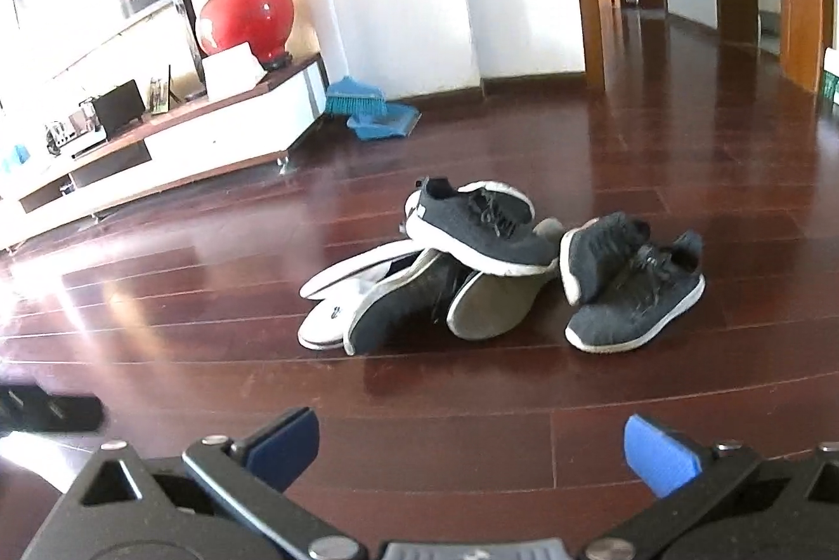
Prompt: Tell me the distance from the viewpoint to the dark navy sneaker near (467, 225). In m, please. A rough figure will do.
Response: 0.69 m

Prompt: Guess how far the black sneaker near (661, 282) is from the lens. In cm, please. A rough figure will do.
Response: 64 cm

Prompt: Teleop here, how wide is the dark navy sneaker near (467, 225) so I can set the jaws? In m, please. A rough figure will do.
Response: 0.11 m

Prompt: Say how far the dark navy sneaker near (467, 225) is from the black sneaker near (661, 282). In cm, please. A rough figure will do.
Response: 30 cm

